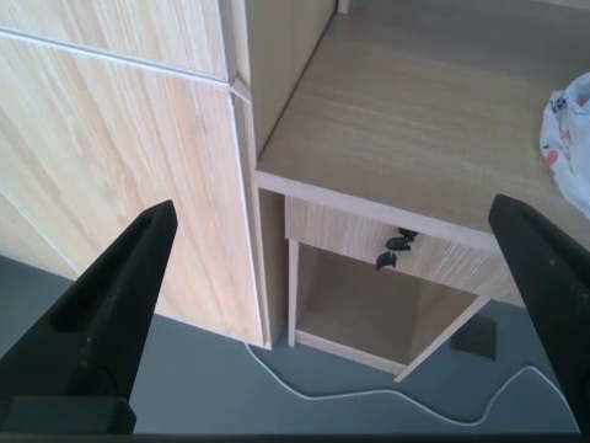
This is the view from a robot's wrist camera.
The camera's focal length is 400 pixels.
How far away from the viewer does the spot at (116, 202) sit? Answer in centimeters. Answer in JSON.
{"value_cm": 55.2}

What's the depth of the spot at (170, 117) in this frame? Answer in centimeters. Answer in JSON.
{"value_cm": 38.5}

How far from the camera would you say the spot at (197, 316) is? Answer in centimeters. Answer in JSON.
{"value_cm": 86.9}

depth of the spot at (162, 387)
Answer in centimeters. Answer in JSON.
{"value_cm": 94.5}

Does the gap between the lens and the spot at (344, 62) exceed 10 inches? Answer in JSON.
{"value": true}

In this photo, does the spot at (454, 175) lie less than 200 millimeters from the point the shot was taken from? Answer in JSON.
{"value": false}

